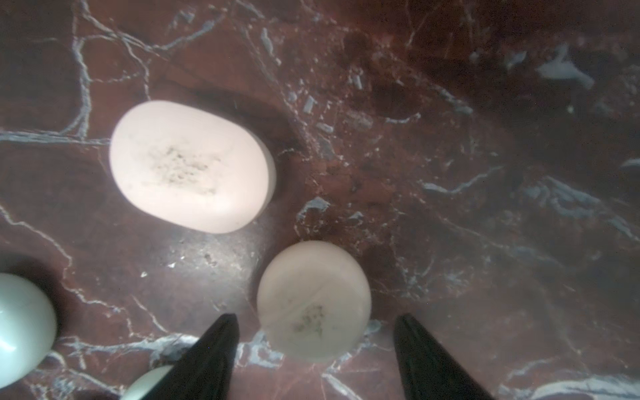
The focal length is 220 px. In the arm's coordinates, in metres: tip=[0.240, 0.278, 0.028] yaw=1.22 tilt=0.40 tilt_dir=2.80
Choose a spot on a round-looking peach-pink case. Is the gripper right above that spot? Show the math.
Round-looking peach-pink case: pixel (313, 301)
Where the gripper would land: (315, 324)
Gap right in the picture ≈ -0.001 m
Gap up in the picture ≈ 0.011 m
Picture right, in the arm's axes = (cos(yaw), sin(yaw)) = (cos(1.22), sin(1.22)) = (0.344, 0.939)
Picture up, in the arm's axes = (-sin(yaw), cos(yaw)) = (-0.939, 0.344)
Move = gap right * picture right + gap up * picture up = -0.001 * (0.344, 0.939) + 0.011 * (-0.939, 0.344) = (-0.011, 0.003) m
New position = tip + move = (0.240, 0.278) + (-0.011, 0.003) = (0.229, 0.281) m
Length of the move = sqrt((-0.011)^2 + 0.003^2) = 0.011 m
Lined up (within 0.02 m)? 0.011 < 0.02, so yes
